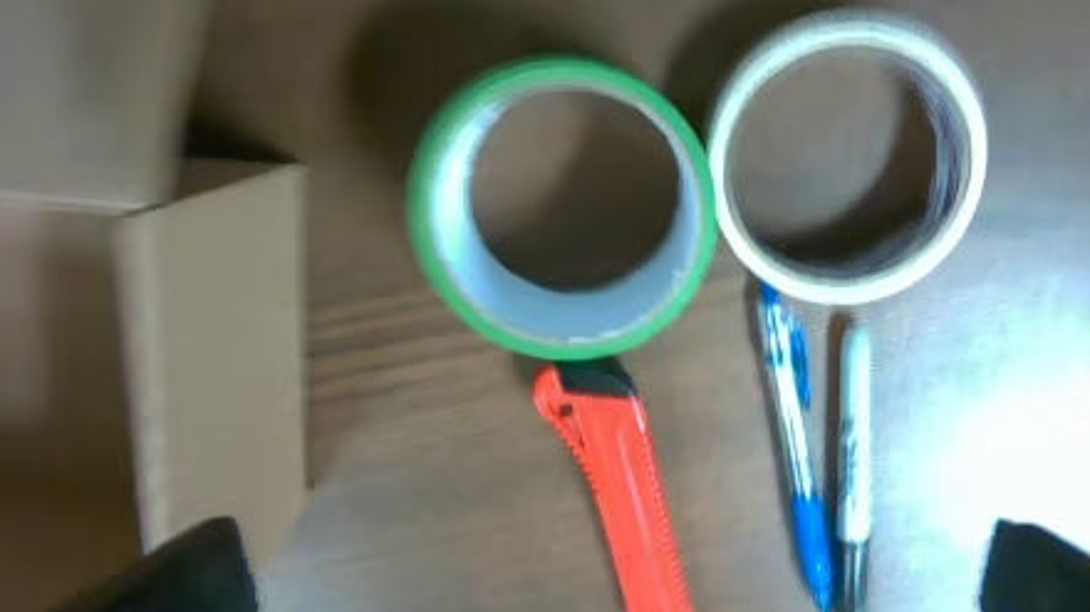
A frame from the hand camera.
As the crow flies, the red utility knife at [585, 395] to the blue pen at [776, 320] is 2.9 inches.
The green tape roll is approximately 3.5 inches in width.
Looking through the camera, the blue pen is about 11.6 inches away.
